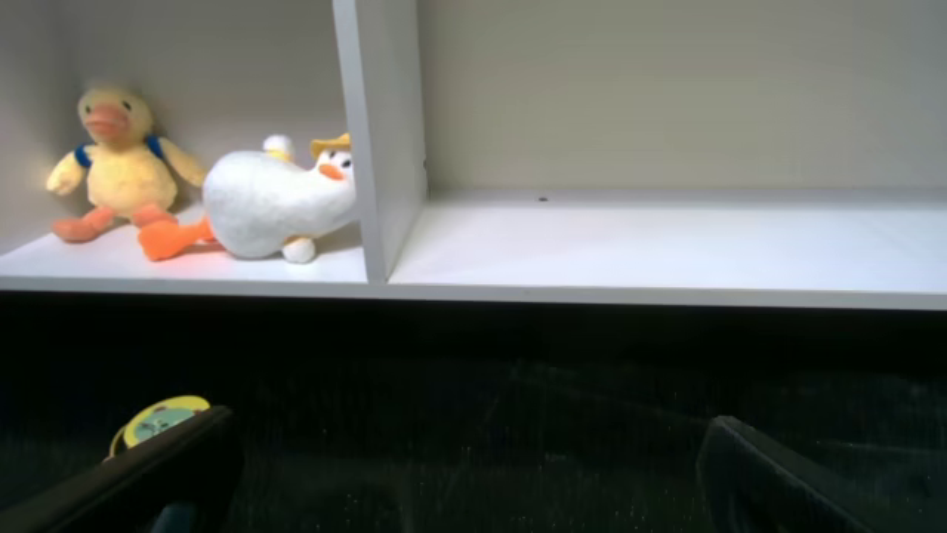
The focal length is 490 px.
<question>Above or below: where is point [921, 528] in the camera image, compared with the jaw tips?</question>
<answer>below</answer>
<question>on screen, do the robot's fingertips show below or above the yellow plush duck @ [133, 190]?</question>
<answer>below</answer>
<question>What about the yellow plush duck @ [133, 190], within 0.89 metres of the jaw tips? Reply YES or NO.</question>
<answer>YES</answer>
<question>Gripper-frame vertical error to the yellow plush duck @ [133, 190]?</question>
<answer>0.057 metres down</answer>
